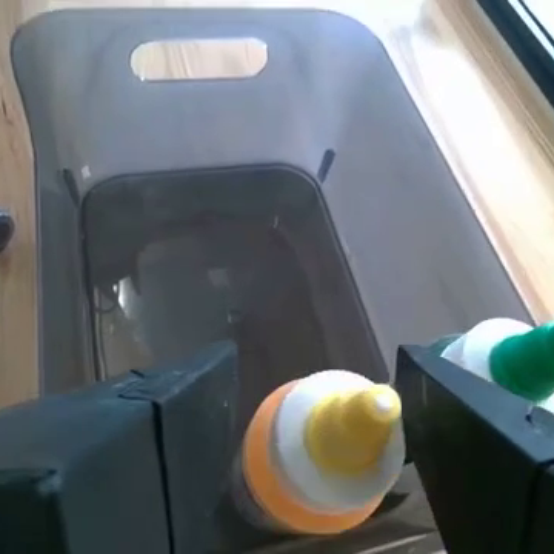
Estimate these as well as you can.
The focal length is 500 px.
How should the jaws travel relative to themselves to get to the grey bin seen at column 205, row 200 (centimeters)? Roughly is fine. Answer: About 5 cm left, 0 cm up and 15 cm forward.
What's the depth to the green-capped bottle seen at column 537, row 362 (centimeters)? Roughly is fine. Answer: 10 cm.
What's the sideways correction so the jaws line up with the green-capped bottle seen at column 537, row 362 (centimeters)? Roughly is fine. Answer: 4 cm right, roughly.
